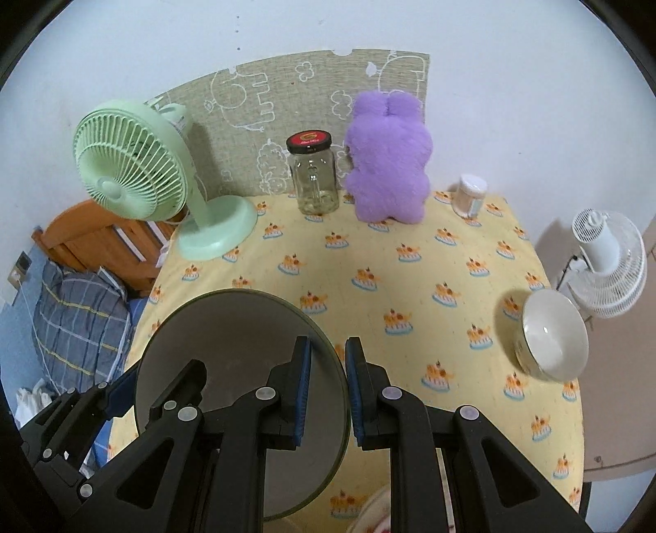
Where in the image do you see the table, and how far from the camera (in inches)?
(x=410, y=287), 13.4 inches
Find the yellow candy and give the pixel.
There isn't a yellow candy in this view.
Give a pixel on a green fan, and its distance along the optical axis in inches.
(x=131, y=164), 8.0 inches
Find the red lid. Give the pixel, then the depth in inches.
(x=309, y=141), 13.5 inches
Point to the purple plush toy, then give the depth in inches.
(x=388, y=160), 13.2 inches
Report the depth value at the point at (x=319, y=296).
13.7 inches.
